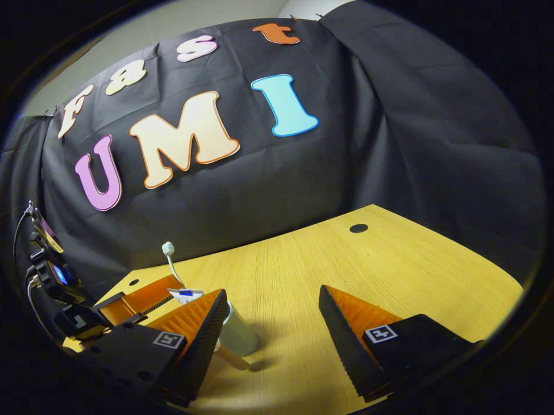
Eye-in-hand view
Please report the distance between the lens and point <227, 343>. 158 mm from the camera.
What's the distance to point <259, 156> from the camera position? It's roughly 589 mm from the lens.
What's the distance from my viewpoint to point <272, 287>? Somewhere near 338 mm.
